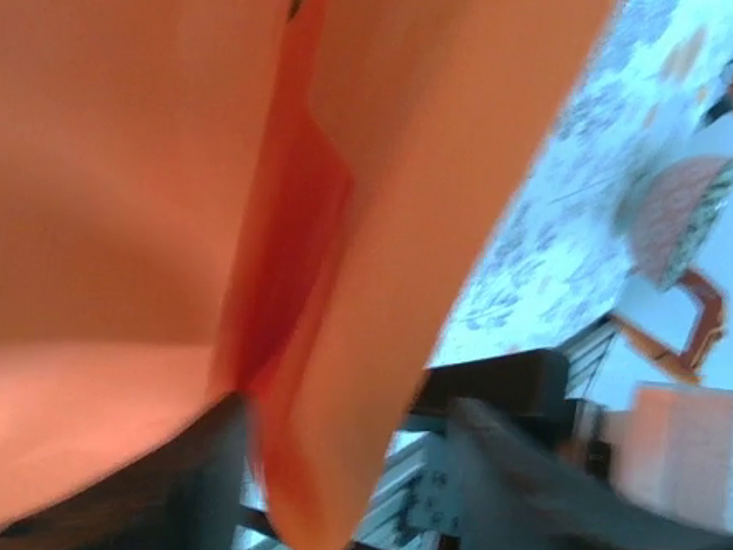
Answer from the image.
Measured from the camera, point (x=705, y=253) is 69 cm away.
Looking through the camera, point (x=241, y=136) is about 19 cm away.
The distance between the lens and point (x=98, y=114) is 15 cm.
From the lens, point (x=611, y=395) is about 78 cm away.
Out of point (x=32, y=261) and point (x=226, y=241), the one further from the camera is point (x=226, y=241).
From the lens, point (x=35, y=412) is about 18 cm away.
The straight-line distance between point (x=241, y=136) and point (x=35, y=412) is 10 cm.
